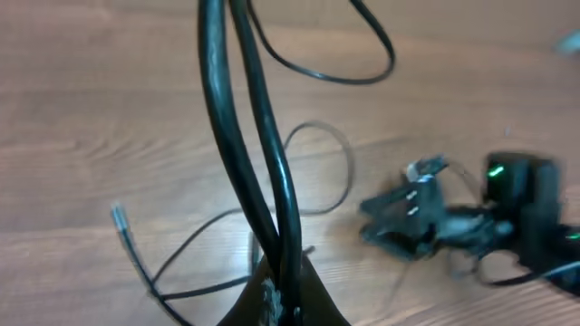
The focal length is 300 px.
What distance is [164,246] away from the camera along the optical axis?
388 millimetres

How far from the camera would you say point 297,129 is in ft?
1.645

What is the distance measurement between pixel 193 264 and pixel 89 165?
0.200 meters

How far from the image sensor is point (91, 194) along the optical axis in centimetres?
39.0

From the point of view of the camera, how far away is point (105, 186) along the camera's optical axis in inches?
15.68

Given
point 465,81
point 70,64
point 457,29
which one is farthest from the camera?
point 457,29

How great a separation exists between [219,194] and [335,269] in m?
0.203

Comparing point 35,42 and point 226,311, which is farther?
point 35,42

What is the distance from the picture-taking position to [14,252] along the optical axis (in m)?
0.349

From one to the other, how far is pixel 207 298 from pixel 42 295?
0.188 metres

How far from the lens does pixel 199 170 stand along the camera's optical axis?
437 millimetres

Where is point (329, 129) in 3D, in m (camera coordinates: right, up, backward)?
(0.067, 0.059, -0.516)

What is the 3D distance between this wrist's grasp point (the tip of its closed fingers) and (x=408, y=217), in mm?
291

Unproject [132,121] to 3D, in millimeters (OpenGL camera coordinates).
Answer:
(-238, 63, -439)

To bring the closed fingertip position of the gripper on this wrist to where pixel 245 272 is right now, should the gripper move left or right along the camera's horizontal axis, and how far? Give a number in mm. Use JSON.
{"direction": "left", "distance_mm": 62}

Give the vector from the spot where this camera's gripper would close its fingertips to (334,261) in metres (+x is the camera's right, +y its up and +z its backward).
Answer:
(0.066, -0.111, -0.340)

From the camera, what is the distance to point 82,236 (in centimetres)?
37.0

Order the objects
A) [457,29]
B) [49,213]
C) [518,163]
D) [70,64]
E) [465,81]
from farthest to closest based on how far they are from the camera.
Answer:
[457,29], [465,81], [70,64], [49,213], [518,163]

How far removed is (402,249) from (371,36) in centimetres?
44.7

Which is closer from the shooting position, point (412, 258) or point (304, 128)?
point (412, 258)

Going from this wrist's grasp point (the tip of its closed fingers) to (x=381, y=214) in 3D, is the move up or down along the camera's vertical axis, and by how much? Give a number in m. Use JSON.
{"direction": "down", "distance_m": 0.029}

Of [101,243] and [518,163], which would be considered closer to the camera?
[518,163]

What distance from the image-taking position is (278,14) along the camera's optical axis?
0.578 m

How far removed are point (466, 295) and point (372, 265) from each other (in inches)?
6.53

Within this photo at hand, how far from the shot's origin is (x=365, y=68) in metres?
0.590

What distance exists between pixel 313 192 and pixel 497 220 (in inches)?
9.64

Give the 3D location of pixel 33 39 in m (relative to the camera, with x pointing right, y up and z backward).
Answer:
(-0.396, 0.191, -0.448)
